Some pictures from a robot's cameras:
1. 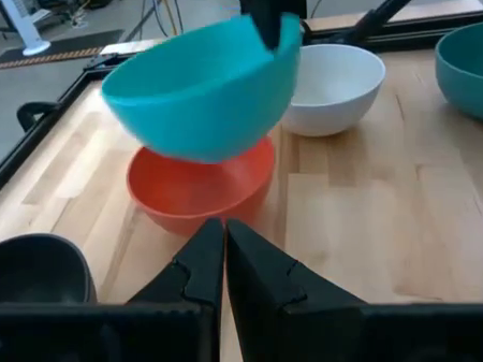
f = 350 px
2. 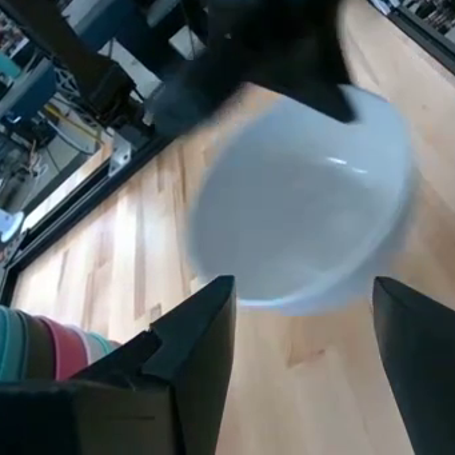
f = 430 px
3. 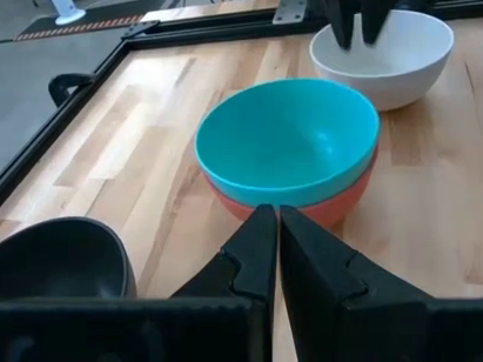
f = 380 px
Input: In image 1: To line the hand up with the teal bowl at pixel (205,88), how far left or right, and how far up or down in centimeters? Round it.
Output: Translate 0 cm to the left and 3 cm up.
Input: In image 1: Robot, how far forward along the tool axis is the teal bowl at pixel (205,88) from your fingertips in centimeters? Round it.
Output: Around 11 cm forward.
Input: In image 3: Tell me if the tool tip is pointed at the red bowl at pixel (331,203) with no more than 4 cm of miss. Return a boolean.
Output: False
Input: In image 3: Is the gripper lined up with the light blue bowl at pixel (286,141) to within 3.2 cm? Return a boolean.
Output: False
